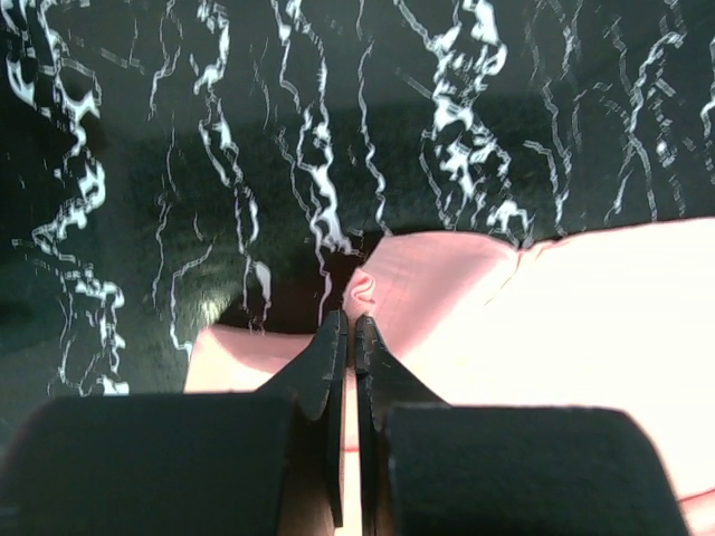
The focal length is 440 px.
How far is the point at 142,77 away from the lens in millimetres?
280

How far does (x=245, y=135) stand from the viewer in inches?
11.48

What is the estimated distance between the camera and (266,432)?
0.108 feet

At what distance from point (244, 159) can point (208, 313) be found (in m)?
0.108

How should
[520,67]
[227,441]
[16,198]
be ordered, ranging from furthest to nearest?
1. [520,67]
2. [16,198]
3. [227,441]

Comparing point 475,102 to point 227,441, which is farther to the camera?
point 475,102

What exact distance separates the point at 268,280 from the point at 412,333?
106 mm

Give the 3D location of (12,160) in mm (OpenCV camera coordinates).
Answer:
(-220, -71, 274)

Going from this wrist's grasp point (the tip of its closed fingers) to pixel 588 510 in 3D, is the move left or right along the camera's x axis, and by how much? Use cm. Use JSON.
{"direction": "right", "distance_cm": 1.7}

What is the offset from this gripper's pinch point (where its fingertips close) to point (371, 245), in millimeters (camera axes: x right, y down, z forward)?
(11, -38, 160)

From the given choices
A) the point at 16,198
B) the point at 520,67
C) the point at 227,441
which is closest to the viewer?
the point at 227,441

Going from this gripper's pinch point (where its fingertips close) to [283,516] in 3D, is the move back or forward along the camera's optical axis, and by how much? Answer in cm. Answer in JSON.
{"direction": "back", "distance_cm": 11.1}

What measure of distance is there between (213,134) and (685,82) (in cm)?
35.3

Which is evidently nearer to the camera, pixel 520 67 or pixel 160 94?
pixel 160 94

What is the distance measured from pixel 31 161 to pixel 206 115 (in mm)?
114

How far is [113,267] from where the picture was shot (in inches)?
11.33

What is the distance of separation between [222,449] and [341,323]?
0.101 m

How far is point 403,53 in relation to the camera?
0.300 m

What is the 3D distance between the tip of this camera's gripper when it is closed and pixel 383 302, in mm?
155

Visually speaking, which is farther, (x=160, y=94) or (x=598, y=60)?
(x=598, y=60)

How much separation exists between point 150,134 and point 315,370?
25.4 centimetres

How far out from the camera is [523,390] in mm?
334

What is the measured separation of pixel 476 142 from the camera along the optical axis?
313 millimetres

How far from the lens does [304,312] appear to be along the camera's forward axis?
12.08 inches

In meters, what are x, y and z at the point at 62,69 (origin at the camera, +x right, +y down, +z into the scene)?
(-0.189, -0.129, 0.273)

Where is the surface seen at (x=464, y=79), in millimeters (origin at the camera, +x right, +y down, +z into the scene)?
(75, -137, 307)

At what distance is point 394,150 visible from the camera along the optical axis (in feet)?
1.002
